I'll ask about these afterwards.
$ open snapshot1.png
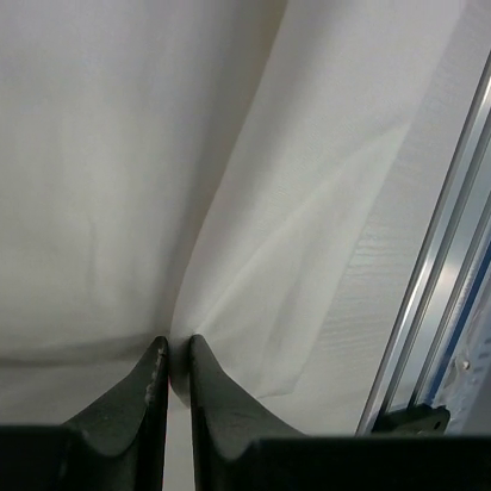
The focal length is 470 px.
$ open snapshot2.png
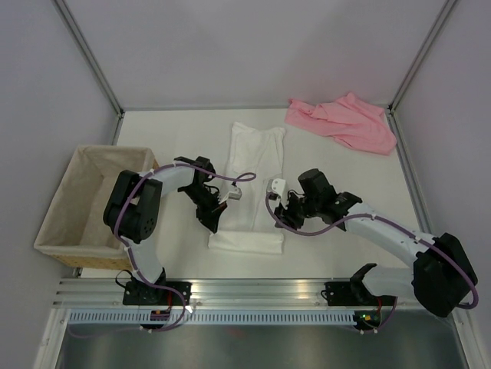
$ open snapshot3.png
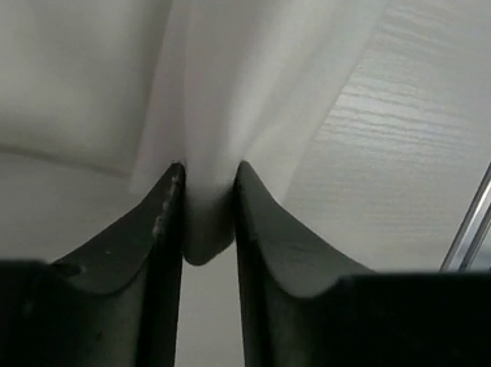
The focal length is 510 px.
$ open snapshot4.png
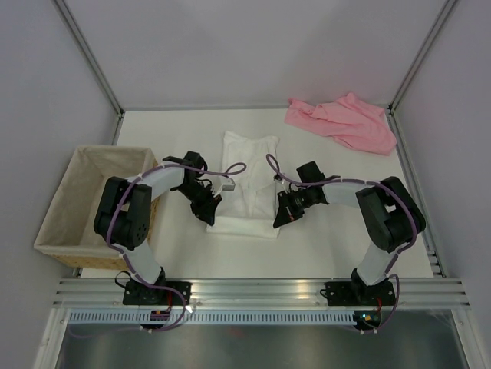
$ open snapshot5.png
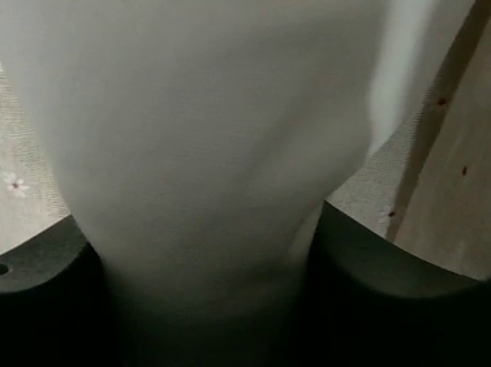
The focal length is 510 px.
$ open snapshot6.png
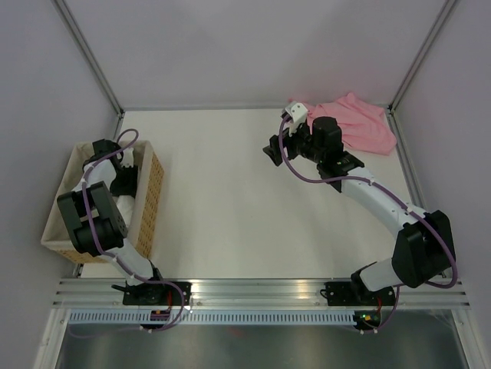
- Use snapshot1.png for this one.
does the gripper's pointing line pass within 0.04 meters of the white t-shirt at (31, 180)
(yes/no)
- No
